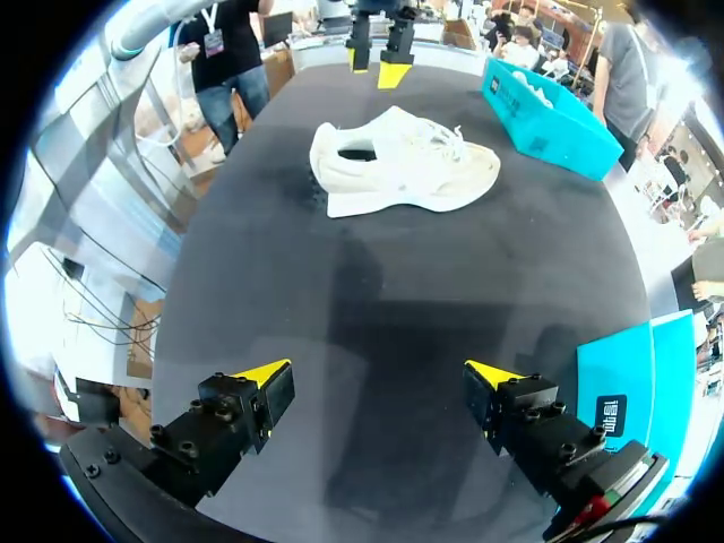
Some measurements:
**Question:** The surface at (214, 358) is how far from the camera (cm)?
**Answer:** 24.6 cm

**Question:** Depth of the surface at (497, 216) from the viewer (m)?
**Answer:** 0.332 m

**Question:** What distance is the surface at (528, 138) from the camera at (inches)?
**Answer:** 14.4 in

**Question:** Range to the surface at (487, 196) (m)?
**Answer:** 0.348 m

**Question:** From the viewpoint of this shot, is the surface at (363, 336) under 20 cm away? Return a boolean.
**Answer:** False

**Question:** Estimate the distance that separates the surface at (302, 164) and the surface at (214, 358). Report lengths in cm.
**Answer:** 34.2 cm

